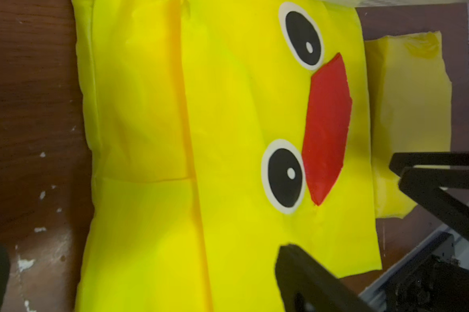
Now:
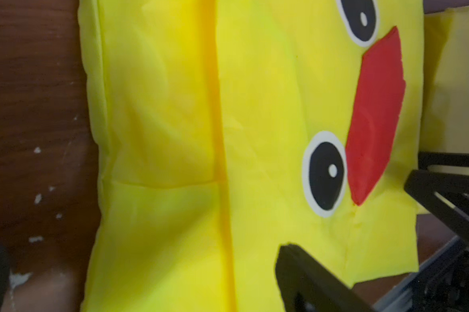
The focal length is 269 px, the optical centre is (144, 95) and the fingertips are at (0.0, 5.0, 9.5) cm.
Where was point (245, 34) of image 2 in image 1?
[206, 61]
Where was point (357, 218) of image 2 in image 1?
[319, 217]
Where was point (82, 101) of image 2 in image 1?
[79, 115]
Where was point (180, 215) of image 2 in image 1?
[159, 205]
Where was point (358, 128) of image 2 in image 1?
[311, 137]
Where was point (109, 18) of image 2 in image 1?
[100, 50]
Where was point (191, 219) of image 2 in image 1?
[168, 208]
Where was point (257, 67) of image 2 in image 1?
[217, 86]
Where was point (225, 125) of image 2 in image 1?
[193, 133]
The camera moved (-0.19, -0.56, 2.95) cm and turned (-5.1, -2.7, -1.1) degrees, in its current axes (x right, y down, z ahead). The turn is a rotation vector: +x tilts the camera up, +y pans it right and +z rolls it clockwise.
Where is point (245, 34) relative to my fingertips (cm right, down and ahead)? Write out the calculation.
Match in image 1: (206, 61)
Lens distortion: small
Without the rotation = (206, 61) rotated by (5.1, 2.7, 1.1) degrees = (221, 37)
Disparity in x = 221 - 245 = -24 px
Pixels from centre = 221 - 144 = 77 px
Depth = (focal length * move right - pixels from centre * move ahead) / disparity = (269 * (-0.19) - 77 * 2.95) / (-24) = (-51.11 - 227.15) / (-24) = -278.26 / (-24) = 11.6 cm
Right of the camera = (x - centre x) * depth / focal length = (245 - 144) * 11.6 / 269 = 4.4 cm
Down from the camera = (y - centre y) * depth / focal length = (34 - 95) * 11.6 / 269 = -2.6 cm
From the fingertips = (right, down, depth) - fingertips = (4.4, -2.6, 11.6) - (0.0, 5.0, 9.5) = (4.4, -7.6, 2.1) cm
Between the fingers? no
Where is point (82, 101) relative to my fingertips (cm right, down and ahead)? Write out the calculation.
Match in image 1: (79, 115)
Lens distortion: small, but non-square pixels can throw off triangulation
Depth by eye ≈ 11.1 cm
Right of the camera = (x - centre x) * depth / focal length = (82 - 144) * 11.1 / 269 = -2.6 cm
Down from the camera = (y - centre y) * depth / focal length = (101 - 95) * 11.1 / 269 = 0.2 cm
From the fingertips = (right, down, depth) - fingertips = (-2.6, 0.2, 11.1) - (0.0, 5.0, 9.5) = (-2.6, -4.8, 1.6) cm
Between the fingers? no
